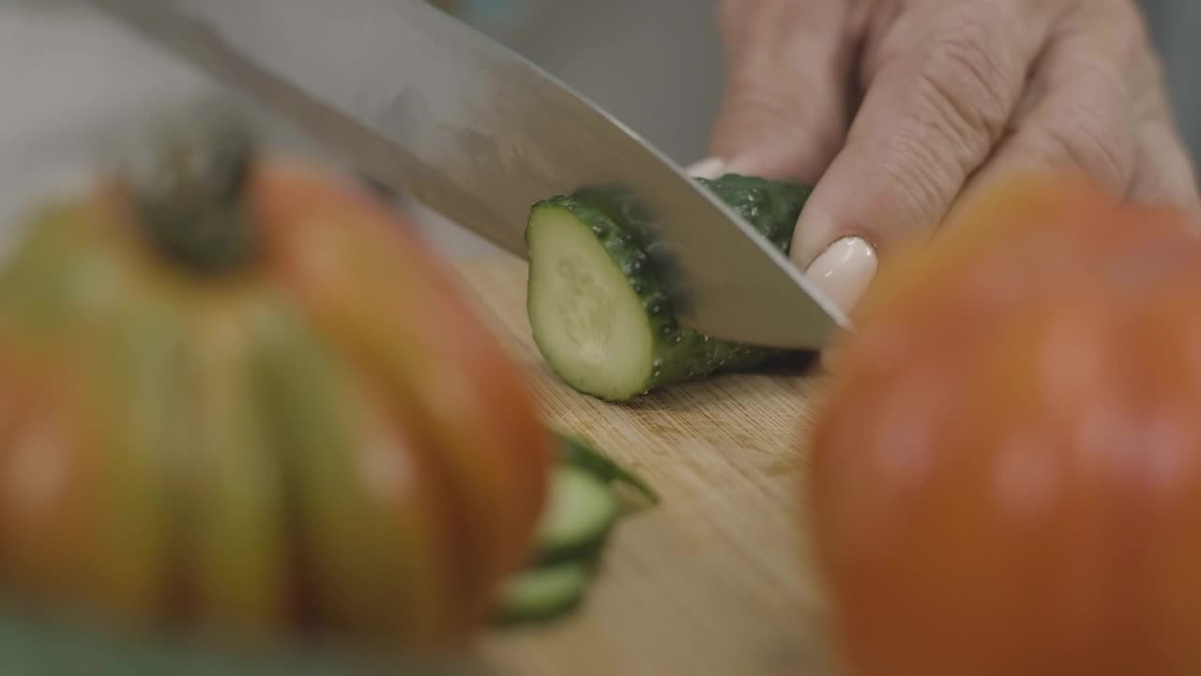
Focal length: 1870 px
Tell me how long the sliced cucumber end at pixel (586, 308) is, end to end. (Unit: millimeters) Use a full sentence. At its longest, the sliced cucumber end at pixel (586, 308) measures roughly 36 mm.
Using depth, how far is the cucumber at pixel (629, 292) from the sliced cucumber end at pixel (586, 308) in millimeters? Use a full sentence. The estimated distance from the sliced cucumber end at pixel (586, 308) to the cucumber at pixel (629, 292) is 11 mm.
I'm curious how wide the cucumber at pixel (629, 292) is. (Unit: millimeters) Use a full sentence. The width of the cucumber at pixel (629, 292) is 36 mm.
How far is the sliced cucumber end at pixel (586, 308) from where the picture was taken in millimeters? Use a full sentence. In camera coordinates, the sliced cucumber end at pixel (586, 308) has a depth of 321 mm.
